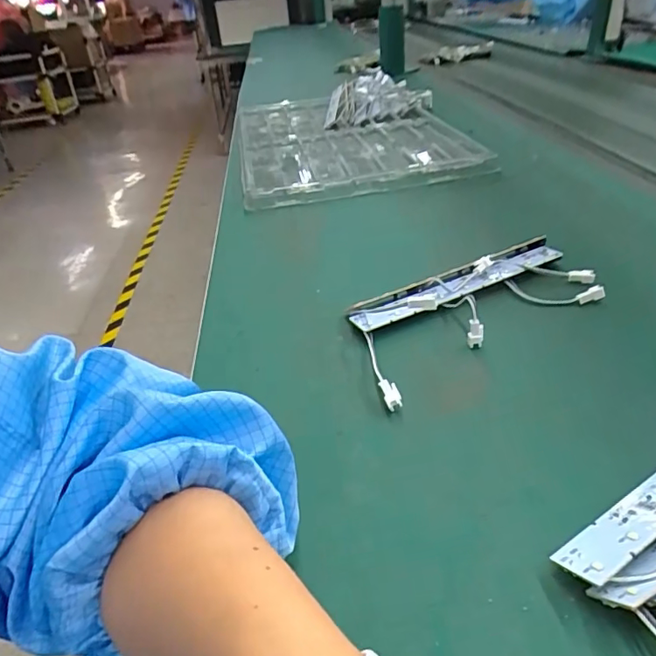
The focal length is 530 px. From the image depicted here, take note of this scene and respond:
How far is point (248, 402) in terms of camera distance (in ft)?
0.780

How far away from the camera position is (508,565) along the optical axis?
24.3 cm

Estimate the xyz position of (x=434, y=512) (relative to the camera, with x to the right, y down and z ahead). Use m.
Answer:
(0.054, 0.093, 0.269)

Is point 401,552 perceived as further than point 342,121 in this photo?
No

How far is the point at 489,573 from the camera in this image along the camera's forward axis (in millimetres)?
240

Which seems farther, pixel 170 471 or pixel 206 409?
pixel 206 409

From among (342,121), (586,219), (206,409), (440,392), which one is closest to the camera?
(206,409)

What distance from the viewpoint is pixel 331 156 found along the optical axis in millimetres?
771

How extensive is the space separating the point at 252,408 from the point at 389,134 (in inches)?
28.33

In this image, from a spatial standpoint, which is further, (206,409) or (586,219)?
(586,219)

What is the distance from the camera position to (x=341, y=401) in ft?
1.135

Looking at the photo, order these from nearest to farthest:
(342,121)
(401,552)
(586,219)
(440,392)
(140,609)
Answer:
1. (140,609)
2. (401,552)
3. (440,392)
4. (586,219)
5. (342,121)

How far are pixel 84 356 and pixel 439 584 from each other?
192mm

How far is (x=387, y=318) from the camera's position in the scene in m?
0.393

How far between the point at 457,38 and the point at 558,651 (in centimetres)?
207.7

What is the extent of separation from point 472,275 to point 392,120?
0.540 m

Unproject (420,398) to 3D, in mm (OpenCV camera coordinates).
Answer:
(59, 45, 341)

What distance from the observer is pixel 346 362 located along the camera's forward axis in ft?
1.256

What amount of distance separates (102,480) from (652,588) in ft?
0.712

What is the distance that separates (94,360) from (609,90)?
3.853 feet

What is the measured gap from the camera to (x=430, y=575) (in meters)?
0.239

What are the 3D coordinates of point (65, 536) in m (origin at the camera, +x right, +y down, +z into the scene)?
(-0.094, 0.075, 0.191)

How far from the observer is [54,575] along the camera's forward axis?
0.188 meters
